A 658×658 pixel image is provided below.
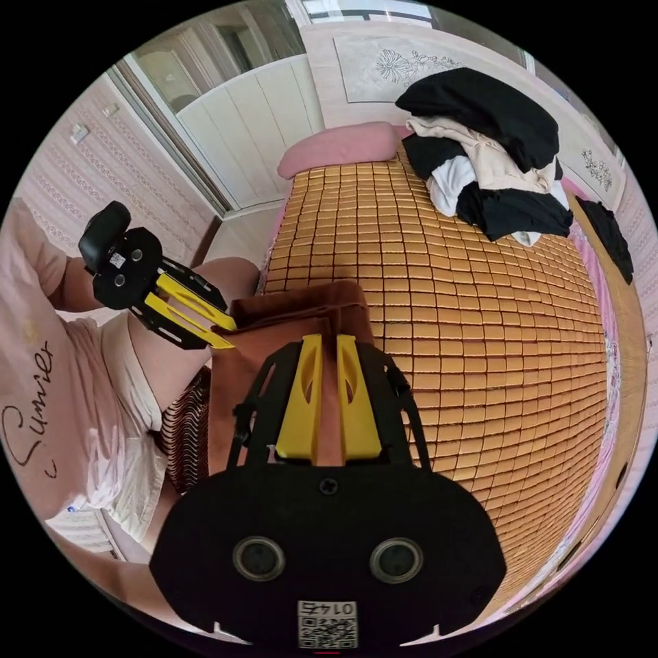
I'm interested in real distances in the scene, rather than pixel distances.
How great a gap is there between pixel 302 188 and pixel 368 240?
10.21 inches

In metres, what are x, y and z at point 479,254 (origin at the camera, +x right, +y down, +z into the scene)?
(0.295, -0.160, 0.293)

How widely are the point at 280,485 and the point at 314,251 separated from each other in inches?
14.04

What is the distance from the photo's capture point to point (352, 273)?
0.315 metres

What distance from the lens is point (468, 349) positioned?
0.255 meters

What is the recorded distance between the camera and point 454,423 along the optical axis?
0.757 ft

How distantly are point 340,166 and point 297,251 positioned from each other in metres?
0.326

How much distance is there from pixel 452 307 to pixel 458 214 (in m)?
0.229

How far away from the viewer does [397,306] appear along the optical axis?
29.0 centimetres

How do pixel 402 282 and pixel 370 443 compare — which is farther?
pixel 402 282

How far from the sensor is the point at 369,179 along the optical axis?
0.387 metres

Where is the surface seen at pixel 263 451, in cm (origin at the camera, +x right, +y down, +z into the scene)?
(-2.3, 4.0, 5.7)

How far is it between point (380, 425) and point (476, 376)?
0.898 ft

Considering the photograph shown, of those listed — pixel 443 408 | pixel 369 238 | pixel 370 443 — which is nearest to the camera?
pixel 370 443

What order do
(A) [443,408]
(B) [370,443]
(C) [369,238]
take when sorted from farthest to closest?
(C) [369,238]
(A) [443,408]
(B) [370,443]

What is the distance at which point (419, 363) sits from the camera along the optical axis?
26.0cm

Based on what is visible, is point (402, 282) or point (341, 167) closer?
point (402, 282)

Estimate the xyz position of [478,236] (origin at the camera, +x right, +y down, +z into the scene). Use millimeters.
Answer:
(313, -208, 301)

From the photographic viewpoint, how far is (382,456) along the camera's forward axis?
58mm

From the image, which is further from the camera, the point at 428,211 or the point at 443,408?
the point at 428,211

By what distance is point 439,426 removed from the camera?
23.2 cm

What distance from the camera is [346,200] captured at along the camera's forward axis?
1.220 ft

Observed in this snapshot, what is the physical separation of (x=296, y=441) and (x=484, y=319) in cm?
34.4
